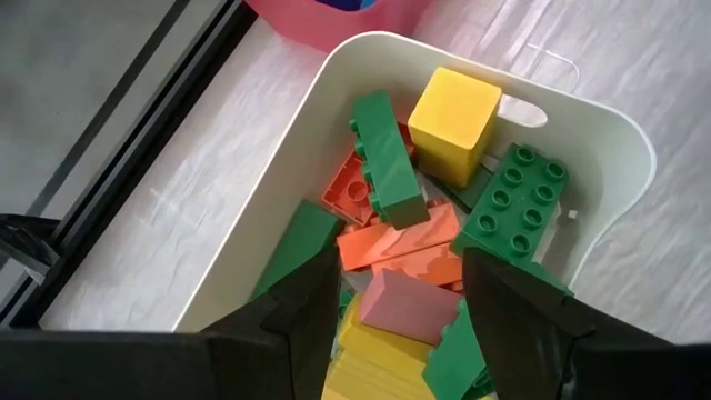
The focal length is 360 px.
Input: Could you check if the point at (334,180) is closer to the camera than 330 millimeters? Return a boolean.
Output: true
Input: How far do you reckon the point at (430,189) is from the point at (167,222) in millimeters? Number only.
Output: 198
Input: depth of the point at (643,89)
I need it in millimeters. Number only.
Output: 206
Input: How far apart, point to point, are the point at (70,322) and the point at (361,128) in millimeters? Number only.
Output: 274
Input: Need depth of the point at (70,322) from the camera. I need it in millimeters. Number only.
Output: 273
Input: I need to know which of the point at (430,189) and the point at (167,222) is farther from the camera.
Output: point at (167,222)
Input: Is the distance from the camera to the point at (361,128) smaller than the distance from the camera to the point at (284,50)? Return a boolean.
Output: true
